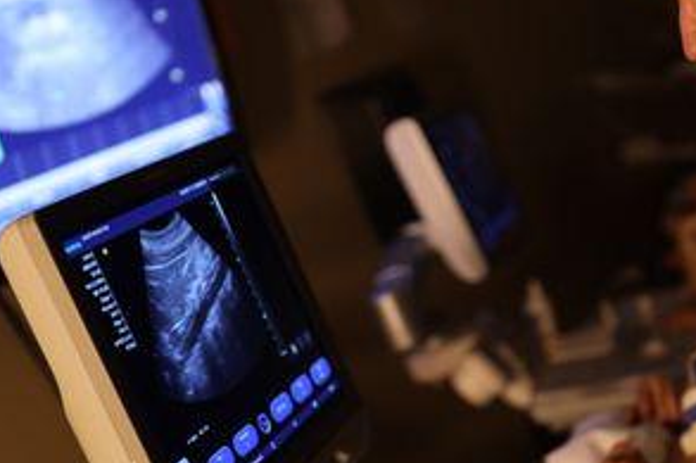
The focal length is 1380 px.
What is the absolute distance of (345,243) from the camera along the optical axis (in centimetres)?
255

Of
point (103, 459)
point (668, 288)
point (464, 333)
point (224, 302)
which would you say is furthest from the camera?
point (668, 288)

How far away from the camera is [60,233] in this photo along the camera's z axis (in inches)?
46.4

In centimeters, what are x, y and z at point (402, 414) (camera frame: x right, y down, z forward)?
(10, 35, 261)

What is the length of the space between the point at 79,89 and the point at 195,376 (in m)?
0.66

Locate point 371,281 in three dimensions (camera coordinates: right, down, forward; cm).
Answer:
(5, 9, 261)

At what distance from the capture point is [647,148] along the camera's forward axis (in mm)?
3608

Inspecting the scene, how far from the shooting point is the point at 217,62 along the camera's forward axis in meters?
2.13

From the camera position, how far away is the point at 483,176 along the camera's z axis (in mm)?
2370

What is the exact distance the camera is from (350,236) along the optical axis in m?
2.56

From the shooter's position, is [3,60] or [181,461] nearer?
[181,461]

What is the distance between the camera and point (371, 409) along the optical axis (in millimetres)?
2528

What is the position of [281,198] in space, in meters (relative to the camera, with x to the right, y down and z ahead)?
(-0.11, -0.06, 2.40)

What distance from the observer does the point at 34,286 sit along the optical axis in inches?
45.3

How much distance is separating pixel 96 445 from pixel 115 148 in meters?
0.79

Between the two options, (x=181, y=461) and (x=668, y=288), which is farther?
(x=668, y=288)

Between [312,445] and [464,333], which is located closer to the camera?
[312,445]

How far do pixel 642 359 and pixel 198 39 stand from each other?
991 mm

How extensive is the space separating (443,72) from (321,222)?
722 mm

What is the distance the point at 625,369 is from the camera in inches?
95.9

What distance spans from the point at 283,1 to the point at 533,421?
2.92 feet

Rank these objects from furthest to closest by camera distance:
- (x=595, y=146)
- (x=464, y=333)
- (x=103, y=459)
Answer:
(x=595, y=146), (x=464, y=333), (x=103, y=459)

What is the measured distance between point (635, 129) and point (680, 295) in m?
0.96
